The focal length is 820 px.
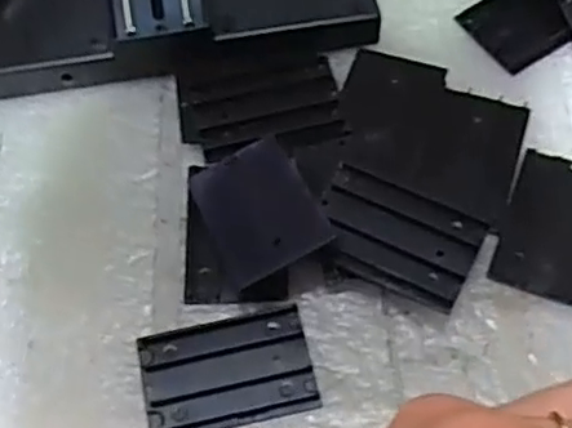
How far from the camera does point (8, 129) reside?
31.7 centimetres

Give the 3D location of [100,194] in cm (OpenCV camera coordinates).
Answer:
(-6.9, -0.7, 30.1)

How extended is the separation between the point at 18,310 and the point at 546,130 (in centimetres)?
20.1

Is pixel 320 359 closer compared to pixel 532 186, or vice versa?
pixel 320 359

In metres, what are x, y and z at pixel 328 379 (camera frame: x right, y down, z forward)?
(0.014, 0.053, 0.264)

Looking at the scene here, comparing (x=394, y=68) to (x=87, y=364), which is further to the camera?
(x=394, y=68)

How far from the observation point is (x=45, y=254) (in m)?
0.289

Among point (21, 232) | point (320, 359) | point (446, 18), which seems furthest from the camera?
point (446, 18)

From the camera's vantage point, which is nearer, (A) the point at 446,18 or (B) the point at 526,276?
(B) the point at 526,276

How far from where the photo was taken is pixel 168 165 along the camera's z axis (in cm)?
30.6

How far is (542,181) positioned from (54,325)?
0.588ft

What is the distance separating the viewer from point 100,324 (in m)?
0.274

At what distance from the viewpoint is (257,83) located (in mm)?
311

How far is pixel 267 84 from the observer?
12.24 inches

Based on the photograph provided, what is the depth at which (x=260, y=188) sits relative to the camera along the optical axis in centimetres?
27.9

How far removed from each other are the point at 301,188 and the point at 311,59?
6.7 cm

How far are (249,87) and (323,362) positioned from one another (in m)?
0.110

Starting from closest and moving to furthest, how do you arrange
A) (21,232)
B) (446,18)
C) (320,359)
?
(320,359)
(21,232)
(446,18)

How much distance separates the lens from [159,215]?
295 mm

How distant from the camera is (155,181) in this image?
0.302 m

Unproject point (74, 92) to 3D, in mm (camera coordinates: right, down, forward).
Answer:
(-85, -49, 326)

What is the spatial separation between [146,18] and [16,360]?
0.437 ft

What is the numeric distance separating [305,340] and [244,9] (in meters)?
0.130
